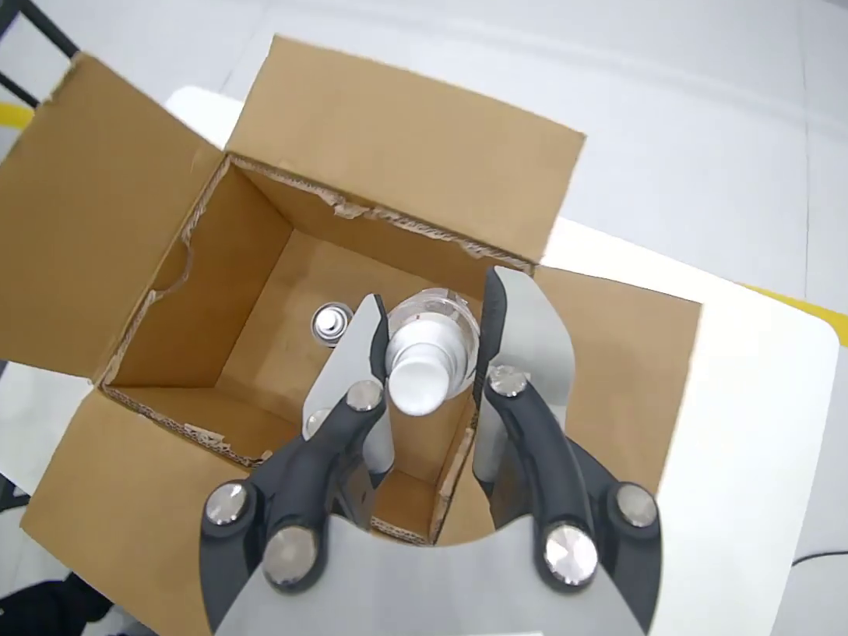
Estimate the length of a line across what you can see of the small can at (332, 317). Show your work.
Real span ≈ 3.9 cm
Edges: (318, 340), (341, 304)
Apparent span = √((341 - 318)² + (340 - 304)²) = 43 px
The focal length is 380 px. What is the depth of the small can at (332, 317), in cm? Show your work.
Distance from the camera = focal length · real span / apparent span = 380 · 3.9 / 43 = 34.5 cm
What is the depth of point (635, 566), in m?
0.063
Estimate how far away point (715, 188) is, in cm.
115.5
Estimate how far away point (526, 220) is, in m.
0.315
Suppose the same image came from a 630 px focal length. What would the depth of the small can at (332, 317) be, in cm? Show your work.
Distance from the camera = focal length · real span / apparent span = 630 · 3.9 / 43 = 57.1 cm
